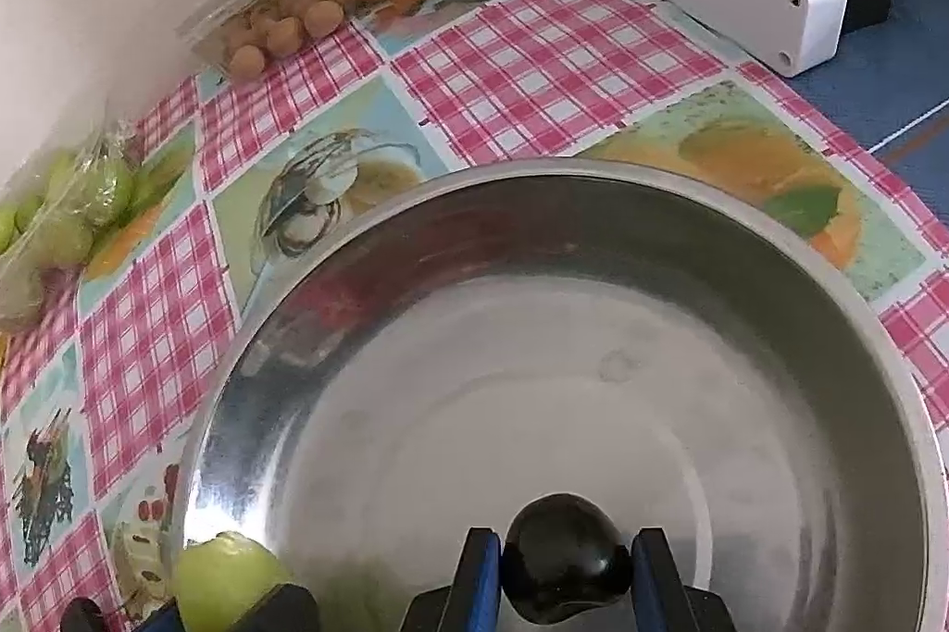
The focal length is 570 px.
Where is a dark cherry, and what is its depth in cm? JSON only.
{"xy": [564, 563], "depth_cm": 11.3}
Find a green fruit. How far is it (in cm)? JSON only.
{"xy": [230, 572], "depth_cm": 13.6}
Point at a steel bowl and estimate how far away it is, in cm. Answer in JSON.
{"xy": [626, 338], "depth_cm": 17.7}
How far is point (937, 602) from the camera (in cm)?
10.8
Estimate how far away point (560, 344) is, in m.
0.18
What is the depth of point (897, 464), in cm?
12.5
